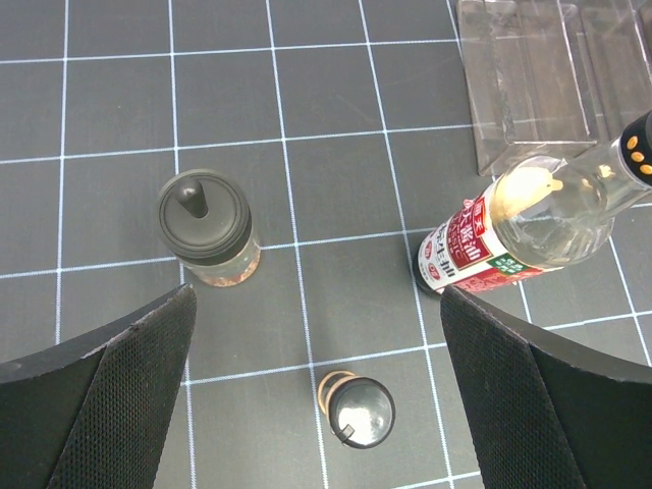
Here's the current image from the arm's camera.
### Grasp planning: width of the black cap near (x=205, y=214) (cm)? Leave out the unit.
5.8

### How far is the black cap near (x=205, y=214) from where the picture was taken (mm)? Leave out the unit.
251

